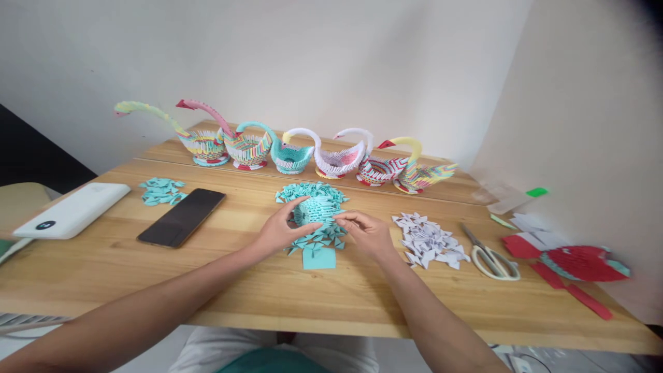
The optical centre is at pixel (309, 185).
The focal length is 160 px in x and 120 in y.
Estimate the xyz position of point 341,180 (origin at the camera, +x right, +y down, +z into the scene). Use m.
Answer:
(0.104, -0.023, 0.532)

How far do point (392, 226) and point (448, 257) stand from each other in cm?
13.4

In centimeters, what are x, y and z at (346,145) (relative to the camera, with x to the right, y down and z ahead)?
(15.6, -22.3, 68.7)

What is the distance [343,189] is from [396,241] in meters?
0.221

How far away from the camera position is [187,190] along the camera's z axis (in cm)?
40.3

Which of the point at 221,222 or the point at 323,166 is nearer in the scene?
the point at 221,222

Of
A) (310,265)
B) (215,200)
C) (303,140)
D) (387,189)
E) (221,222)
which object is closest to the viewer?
(310,265)

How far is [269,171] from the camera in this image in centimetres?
50.6

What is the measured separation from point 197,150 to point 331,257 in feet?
1.556

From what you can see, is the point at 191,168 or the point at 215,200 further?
the point at 191,168

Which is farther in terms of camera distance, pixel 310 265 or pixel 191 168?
pixel 191 168

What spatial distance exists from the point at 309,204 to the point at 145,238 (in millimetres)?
386

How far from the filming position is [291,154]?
20.36 inches

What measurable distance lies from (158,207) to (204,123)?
520 mm

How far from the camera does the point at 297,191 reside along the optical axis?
1.412ft

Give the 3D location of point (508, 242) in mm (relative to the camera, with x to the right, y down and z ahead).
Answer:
(516, 196, 421)

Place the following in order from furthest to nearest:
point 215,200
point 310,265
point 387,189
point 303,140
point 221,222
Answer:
point 303,140 → point 387,189 → point 215,200 → point 221,222 → point 310,265

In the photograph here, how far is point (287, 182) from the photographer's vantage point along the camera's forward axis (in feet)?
1.554

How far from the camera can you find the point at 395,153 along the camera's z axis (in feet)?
2.076

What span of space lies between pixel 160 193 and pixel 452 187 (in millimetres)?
929

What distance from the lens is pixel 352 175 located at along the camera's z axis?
55.6 cm

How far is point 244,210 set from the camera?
377mm

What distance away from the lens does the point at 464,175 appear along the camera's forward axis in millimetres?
718
